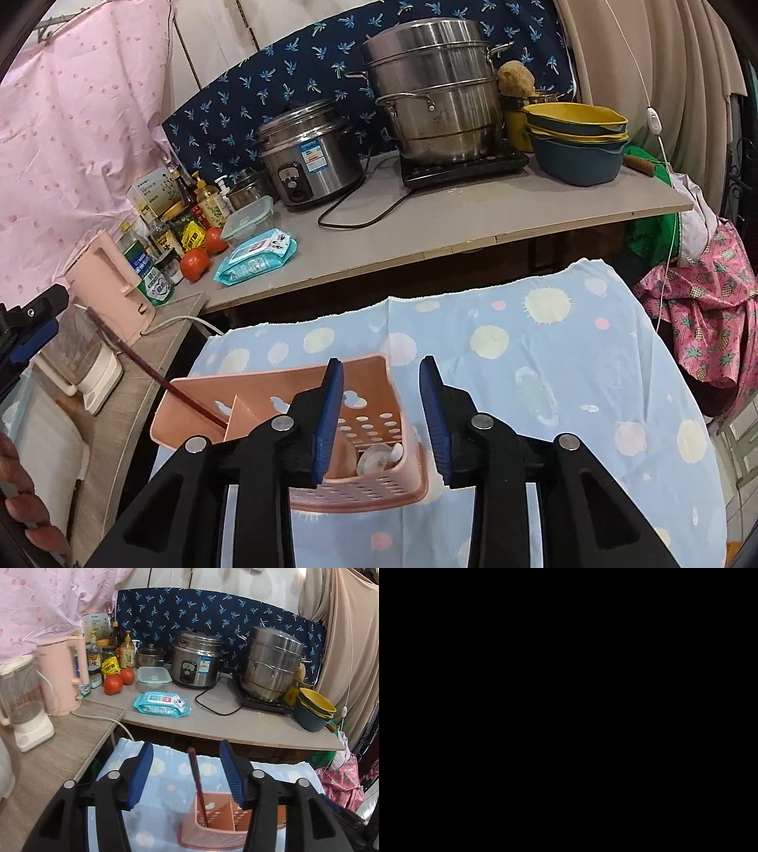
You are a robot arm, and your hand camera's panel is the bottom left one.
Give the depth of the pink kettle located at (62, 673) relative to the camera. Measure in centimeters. Approx. 37.2cm.
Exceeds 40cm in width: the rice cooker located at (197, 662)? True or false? False.
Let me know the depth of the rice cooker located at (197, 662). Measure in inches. Approx. 27.6in.
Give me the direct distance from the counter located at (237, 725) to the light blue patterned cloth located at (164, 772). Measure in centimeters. Approx. 32.9cm.
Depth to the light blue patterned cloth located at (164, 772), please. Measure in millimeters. Approx. 372mm.
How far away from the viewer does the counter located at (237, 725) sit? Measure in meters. Approx. 0.572m.
